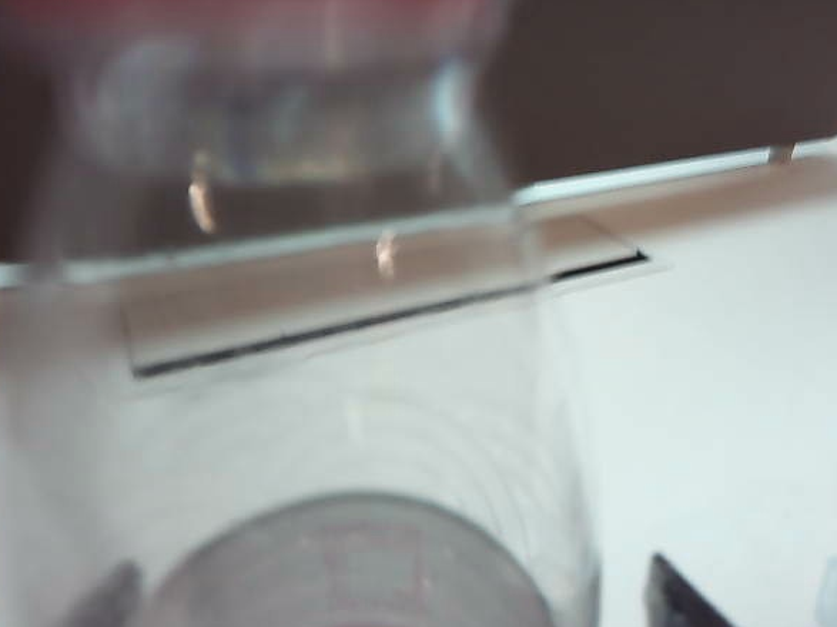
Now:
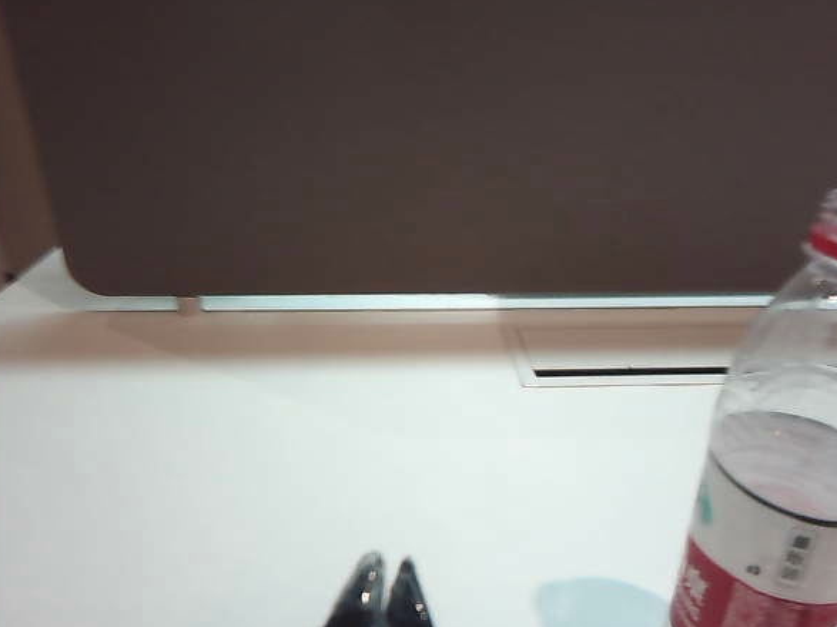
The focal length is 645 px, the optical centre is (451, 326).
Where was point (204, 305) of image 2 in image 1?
out of view
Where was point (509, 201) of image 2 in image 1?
[55, 109]
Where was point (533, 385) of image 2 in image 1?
[126, 393]
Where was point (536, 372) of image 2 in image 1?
[137, 371]
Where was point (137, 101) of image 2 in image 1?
out of view
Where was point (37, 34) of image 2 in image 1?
out of view
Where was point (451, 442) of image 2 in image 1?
out of view
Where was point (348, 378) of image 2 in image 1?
out of view
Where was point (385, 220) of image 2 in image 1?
out of view
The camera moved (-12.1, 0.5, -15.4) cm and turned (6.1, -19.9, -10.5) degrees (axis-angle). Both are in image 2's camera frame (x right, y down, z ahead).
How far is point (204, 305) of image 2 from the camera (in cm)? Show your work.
In image 1: out of view, so can't triangulate
Depth by eye ≈ 65.4 cm
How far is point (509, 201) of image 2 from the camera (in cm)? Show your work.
In image 1: (55, 109)
Lens distortion: small
Without the rotation = (55, 109) rotated by (-6.1, 19.9, 10.5) degrees = (356, 165)
Disparity in x = 356 - 509 = -153 px
Pixels from centre = 356 - 451 = -95 px
Depth = (focal length × move right - pixels from centre × move ahead) / disparity = (645 × (-12.1) - (-95) × (-15.4)) / (-153) = (-7804.5 - 1463) / (-153) = -9267.5 / (-153) = 60.6 cm
